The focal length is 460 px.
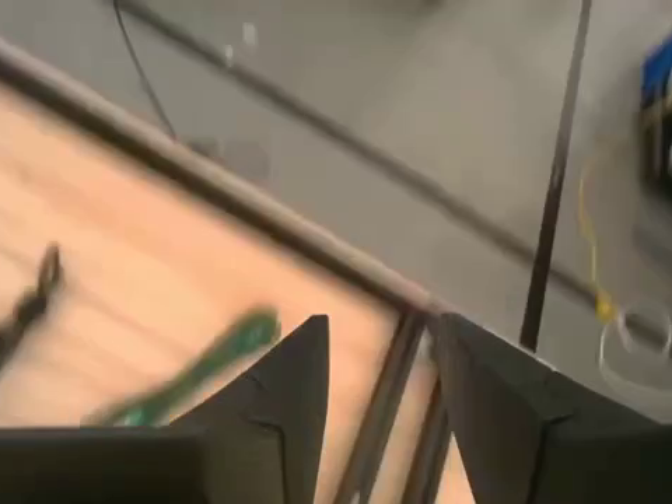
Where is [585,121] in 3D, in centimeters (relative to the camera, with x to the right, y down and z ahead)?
(144.0, -75.3, 256.7)

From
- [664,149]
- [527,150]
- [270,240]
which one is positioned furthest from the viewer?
[664,149]

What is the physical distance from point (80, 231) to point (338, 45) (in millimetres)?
1942

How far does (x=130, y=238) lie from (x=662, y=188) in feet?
9.749

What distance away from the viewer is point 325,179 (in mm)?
1754

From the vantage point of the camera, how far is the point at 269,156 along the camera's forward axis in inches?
67.51

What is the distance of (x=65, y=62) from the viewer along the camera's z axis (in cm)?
153.7

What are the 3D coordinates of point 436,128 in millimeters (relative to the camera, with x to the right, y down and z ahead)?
(458, -564, 2059)

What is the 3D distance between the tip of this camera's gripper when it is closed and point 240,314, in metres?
0.307

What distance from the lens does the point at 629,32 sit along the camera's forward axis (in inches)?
131.12

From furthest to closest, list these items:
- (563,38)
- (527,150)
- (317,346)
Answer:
(563,38)
(527,150)
(317,346)

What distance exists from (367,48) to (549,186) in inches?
43.28

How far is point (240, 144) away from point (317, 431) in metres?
1.697

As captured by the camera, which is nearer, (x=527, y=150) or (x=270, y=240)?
(x=270, y=240)

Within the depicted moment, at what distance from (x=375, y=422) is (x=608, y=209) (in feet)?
7.688

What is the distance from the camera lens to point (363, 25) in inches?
86.79

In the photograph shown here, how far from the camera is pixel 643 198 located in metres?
2.430

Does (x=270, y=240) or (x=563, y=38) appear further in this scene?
(x=563, y=38)

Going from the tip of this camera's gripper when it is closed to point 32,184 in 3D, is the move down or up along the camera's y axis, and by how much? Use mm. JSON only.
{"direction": "up", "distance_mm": 76}

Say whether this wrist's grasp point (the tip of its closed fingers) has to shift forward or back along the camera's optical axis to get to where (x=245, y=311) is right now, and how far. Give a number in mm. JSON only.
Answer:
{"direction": "forward", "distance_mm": 293}

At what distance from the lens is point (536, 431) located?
6.2 centimetres

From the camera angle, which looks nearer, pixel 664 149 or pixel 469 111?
pixel 469 111

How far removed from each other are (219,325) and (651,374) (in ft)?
6.848

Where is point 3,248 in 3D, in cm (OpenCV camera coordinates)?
(-25.8, -0.3, 35.4)

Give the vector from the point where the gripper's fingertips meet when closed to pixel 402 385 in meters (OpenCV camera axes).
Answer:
(0.048, 0.102, 0.299)

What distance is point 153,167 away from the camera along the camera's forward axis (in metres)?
0.432

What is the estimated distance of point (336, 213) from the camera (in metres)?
1.709
